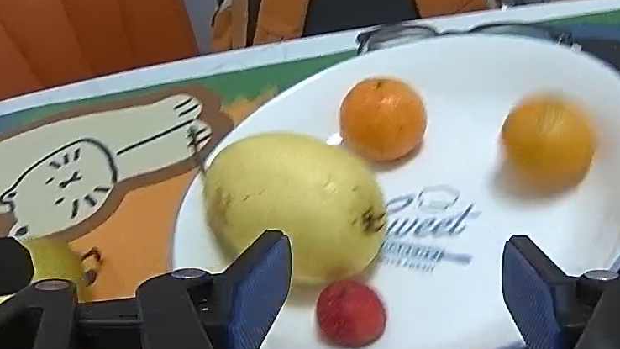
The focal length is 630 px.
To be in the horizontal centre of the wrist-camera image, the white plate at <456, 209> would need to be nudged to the left.
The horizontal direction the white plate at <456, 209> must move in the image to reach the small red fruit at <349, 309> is left.
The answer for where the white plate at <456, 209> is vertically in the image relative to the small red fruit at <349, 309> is up.
